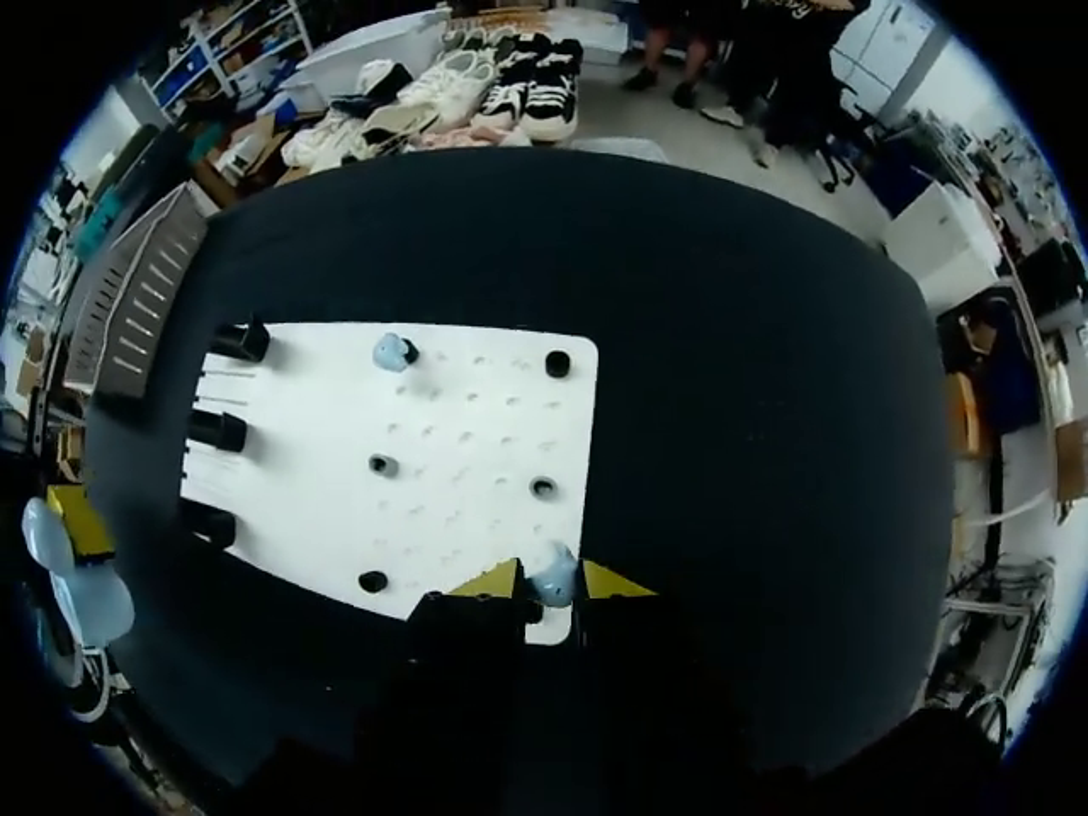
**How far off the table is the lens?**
17.8 centimeters.

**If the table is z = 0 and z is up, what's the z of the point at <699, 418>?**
0.0 centimeters.

